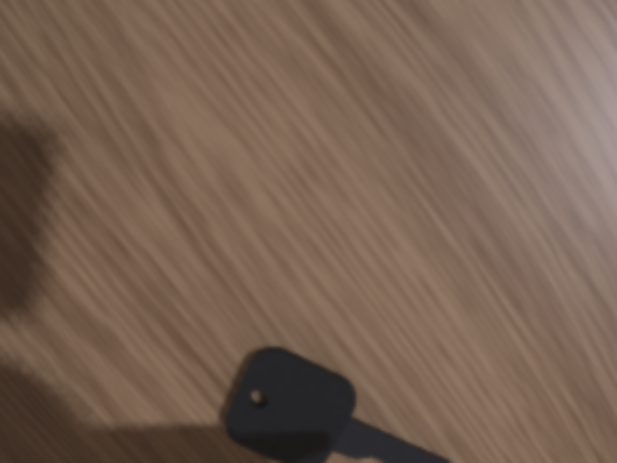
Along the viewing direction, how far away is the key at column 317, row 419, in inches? Approximately 4.6 inches.
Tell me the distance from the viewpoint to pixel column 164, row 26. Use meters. Roughly 0.112 meters from the viewpoint.
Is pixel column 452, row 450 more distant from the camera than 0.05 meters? yes
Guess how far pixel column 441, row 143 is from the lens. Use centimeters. It's about 11.0 centimeters away.
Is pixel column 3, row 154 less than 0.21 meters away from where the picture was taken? yes
